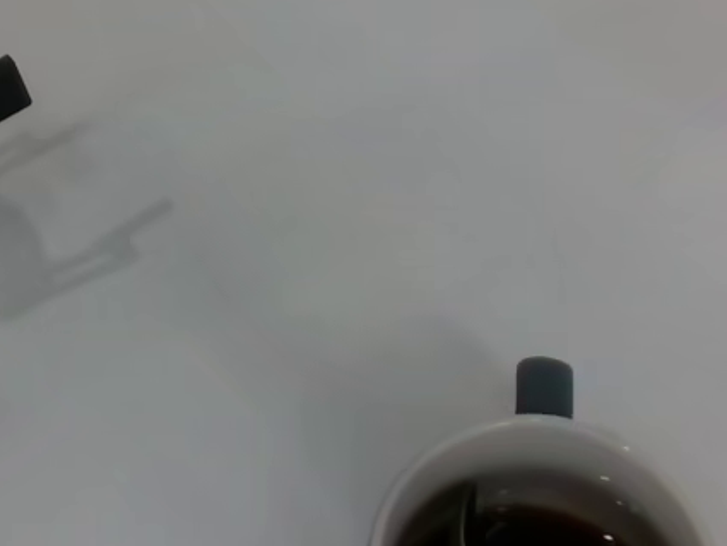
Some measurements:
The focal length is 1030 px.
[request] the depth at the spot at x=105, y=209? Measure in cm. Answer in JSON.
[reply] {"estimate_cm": 43}
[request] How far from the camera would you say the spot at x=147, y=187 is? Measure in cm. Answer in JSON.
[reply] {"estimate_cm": 44}
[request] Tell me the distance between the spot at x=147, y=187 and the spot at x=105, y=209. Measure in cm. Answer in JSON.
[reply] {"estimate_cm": 2}
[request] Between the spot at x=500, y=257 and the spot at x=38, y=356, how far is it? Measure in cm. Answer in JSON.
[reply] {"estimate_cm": 18}
